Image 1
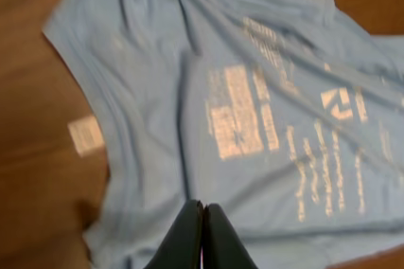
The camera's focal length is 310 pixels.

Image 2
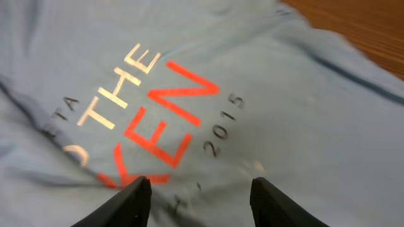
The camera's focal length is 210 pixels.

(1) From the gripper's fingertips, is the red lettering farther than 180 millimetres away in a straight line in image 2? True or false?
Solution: False
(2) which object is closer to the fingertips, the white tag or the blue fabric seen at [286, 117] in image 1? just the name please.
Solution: white tag
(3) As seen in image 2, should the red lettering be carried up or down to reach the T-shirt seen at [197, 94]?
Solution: up
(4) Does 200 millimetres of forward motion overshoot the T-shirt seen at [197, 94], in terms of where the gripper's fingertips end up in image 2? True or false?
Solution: True
